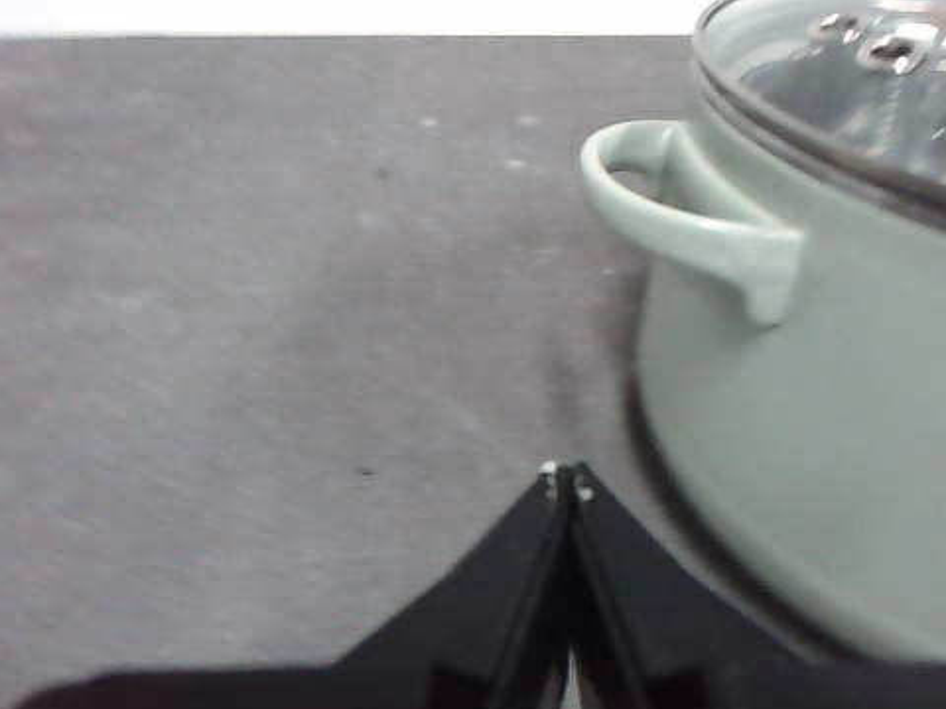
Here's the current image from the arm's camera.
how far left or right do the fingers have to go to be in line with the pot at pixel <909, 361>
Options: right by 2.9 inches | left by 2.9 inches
right by 2.9 inches
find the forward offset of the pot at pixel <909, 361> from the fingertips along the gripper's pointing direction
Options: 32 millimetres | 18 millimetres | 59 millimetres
59 millimetres
